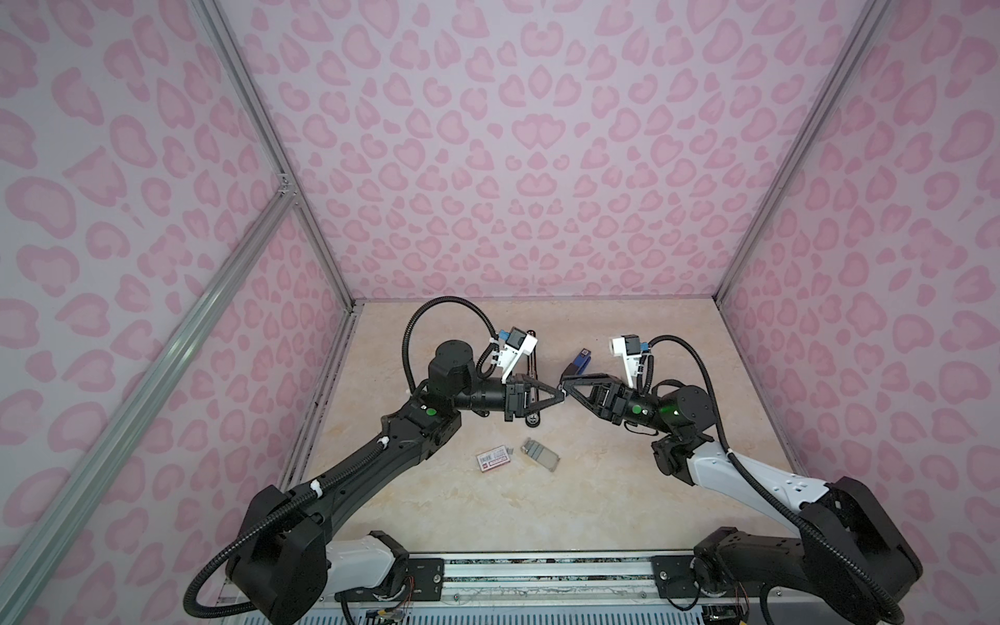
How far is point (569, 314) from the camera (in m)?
1.196
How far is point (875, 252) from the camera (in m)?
0.749
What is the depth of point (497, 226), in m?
1.073
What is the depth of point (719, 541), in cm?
65.5
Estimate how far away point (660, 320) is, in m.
1.191
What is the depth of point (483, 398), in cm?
63.0
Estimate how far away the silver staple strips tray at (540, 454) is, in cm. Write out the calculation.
Actual size ≈ 9.4 cm
Opposite edges: (522, 442), (557, 465)
Size in the image = √((557 − 522)² + (465 − 442)²) = 42 px
Focal length ≈ 390 px
Distance = focal length × actual size ÷ size in the image = 390 × 9.4 ÷ 42 = 87.3 cm
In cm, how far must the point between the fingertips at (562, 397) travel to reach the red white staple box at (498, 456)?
31.2
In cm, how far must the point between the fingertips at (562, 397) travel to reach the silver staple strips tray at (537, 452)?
30.3
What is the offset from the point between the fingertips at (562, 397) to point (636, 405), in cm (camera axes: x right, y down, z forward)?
12.1, 1.2, -1.5
